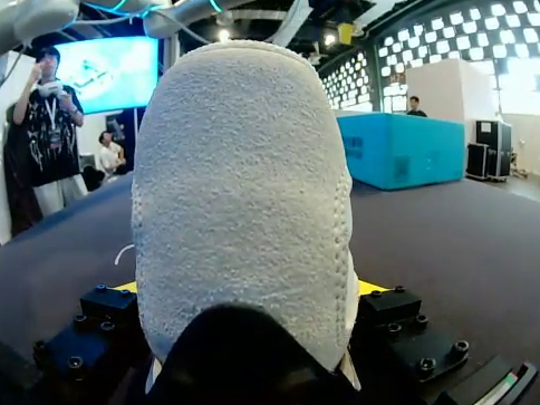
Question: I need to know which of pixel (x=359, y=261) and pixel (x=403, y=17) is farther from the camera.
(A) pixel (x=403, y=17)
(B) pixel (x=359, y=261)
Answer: A

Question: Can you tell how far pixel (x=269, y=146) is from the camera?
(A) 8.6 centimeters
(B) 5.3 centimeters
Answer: B

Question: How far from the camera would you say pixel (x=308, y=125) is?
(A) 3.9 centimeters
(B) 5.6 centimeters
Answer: B

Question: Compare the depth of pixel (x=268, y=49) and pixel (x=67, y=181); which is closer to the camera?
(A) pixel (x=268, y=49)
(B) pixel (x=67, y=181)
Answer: A

